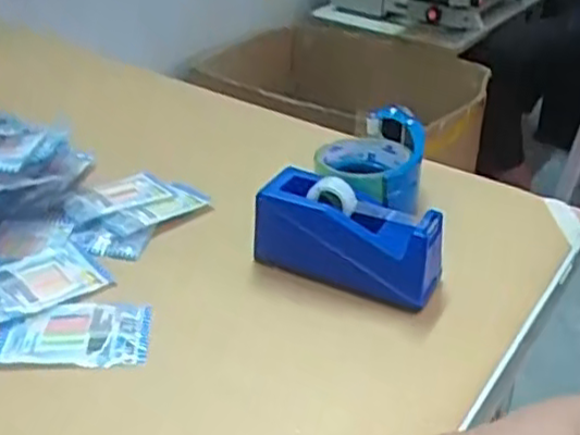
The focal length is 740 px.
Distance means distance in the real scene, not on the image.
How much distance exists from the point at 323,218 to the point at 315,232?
1.6 centimetres

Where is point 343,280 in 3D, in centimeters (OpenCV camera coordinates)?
(4.3, 5.1, 59.5)

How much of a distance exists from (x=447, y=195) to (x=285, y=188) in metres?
0.24

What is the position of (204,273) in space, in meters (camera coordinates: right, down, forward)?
(-0.072, 0.047, 0.618)

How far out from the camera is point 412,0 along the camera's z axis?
1.52 m

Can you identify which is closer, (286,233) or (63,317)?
(63,317)

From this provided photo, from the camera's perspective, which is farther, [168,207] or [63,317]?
[168,207]

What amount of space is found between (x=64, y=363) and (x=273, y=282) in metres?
0.18

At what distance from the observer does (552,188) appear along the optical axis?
2036mm

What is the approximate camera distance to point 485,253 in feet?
2.73

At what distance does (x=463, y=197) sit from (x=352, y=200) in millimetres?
235

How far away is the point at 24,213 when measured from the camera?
0.66m

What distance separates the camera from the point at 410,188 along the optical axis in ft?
2.19

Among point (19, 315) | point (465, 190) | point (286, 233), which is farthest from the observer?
point (465, 190)

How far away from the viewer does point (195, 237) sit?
0.64 meters

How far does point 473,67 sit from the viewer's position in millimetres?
1374

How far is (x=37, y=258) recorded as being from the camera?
0.61m

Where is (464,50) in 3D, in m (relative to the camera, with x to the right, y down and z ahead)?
(0.358, -0.343, 1.502)

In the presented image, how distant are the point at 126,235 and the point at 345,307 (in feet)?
0.66

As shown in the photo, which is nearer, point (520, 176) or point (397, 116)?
point (397, 116)

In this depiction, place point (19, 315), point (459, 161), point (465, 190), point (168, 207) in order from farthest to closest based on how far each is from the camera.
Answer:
1. point (459, 161)
2. point (465, 190)
3. point (168, 207)
4. point (19, 315)

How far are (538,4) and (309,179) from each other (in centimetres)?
122.4

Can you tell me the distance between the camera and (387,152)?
27.56 inches
